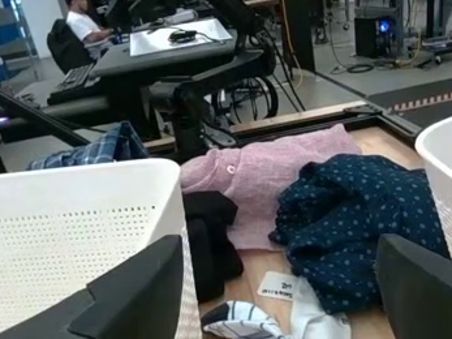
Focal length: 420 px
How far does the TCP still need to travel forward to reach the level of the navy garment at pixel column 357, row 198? approximately 302 millimetres
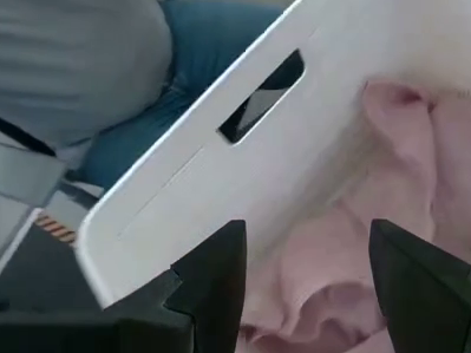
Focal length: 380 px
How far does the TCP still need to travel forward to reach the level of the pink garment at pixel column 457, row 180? approximately 165 millimetres
